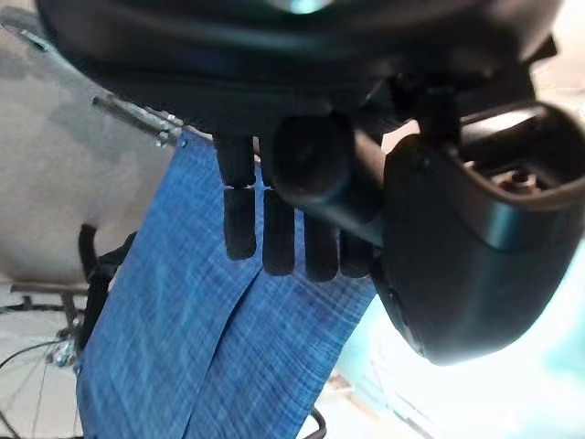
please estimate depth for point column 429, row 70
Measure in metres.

0.051 m.

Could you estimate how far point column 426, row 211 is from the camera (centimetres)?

6.2 cm.

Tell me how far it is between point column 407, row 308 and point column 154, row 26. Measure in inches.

3.3 in.

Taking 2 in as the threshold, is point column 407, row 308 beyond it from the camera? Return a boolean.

True

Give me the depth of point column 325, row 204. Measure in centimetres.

6.8 cm.

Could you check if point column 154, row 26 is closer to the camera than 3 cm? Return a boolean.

False

